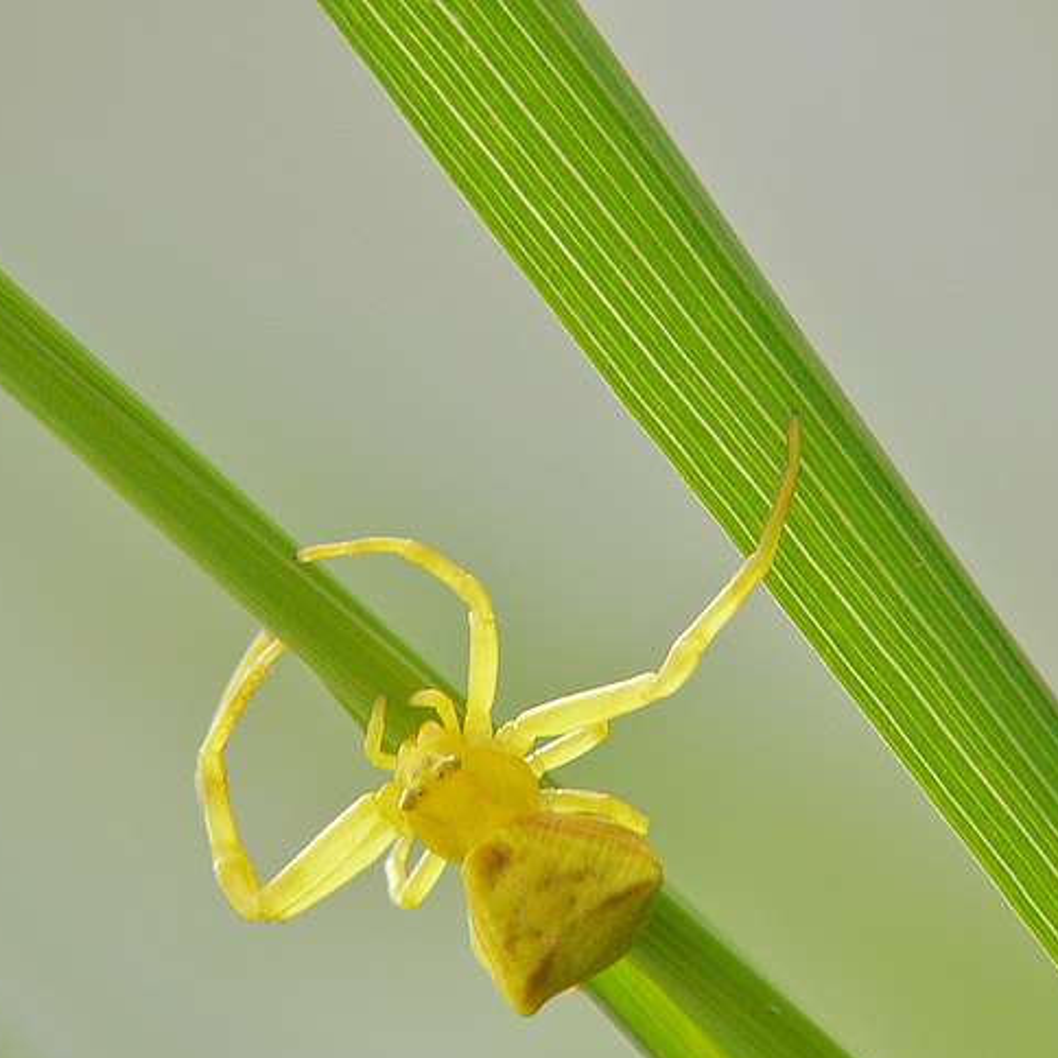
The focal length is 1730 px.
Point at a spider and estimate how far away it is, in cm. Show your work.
Pixel: (488, 796)
Edge pixels: (230, 901), (777, 547)
Size in the image = √((777 - 230)² + (901 - 547)²) = 652 px
Real size ≈ 1.5 cm
Distance from the camera = focal length × real size / size in the image = 1730 × 1.5 / 652 = 4.0 cm
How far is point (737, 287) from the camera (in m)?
0.028
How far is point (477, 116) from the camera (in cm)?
2.8
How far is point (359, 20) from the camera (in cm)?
2.7
